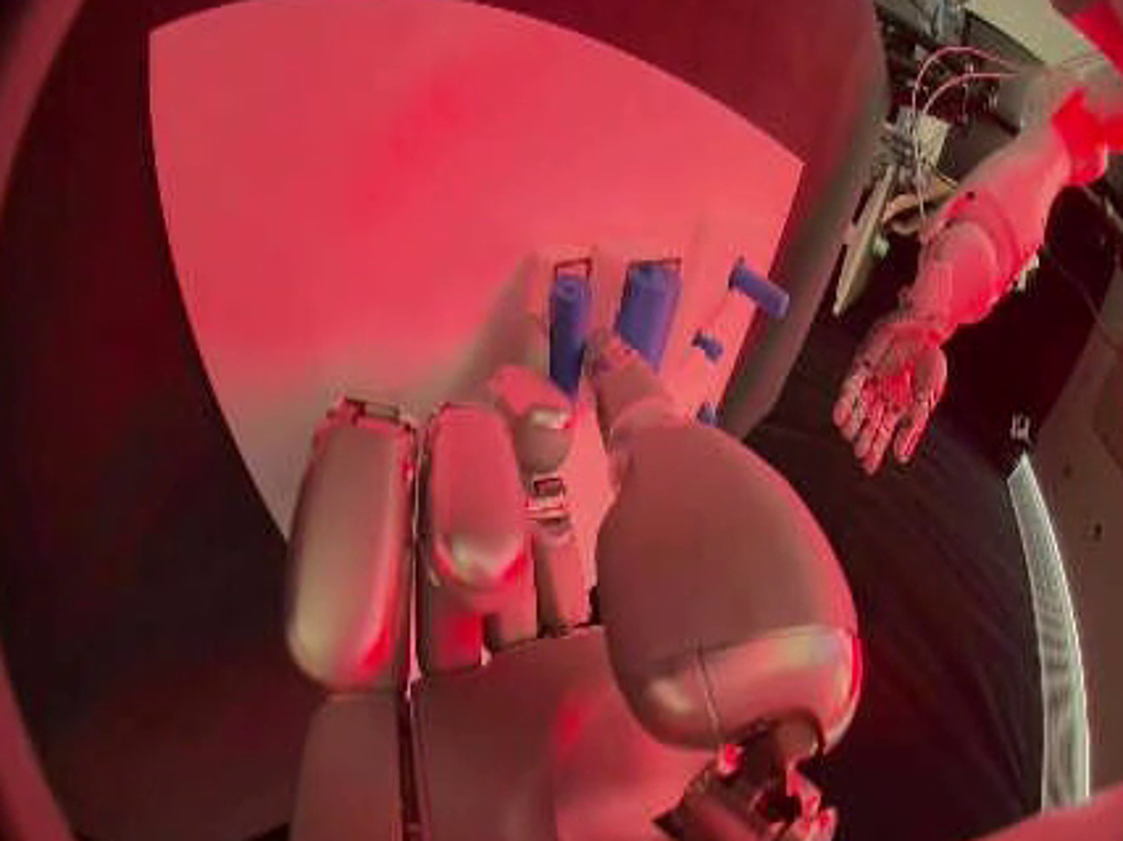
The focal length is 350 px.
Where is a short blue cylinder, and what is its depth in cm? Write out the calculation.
Pixel: (650, 298)
Edges: (622, 306), (671, 317)
Span in pixels = sqrt((671 - 622)**2 + (317 - 306)**2) = 50 px
Actual span ~ 2.2 cm
Depth = focal length * actual span / span in pixels = 350 * 2.2 / 50 = 15.4 cm
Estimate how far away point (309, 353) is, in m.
0.085
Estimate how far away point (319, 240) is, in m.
0.073
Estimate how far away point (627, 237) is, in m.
0.153
